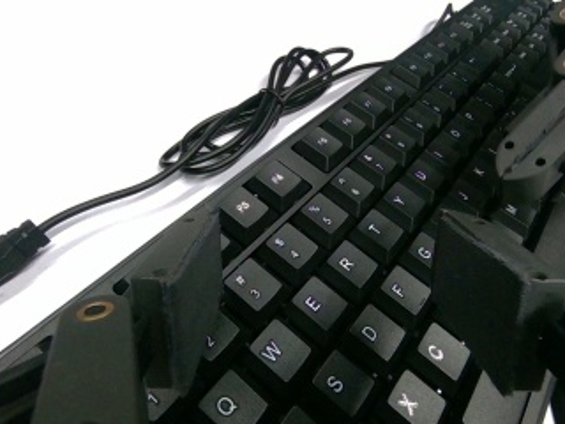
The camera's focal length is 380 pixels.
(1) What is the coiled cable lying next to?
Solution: The black keyboard.
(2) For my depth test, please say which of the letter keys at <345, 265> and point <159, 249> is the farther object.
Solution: the letter keys at <345, 265>
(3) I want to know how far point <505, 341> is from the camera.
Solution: about 69mm
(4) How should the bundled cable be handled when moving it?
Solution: Gently, without yanking or sharply bending it.
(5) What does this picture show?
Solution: A black keyboard with white lettering lies on a white surface with its coiled black cable beside it, seen between dark gripper fingers.
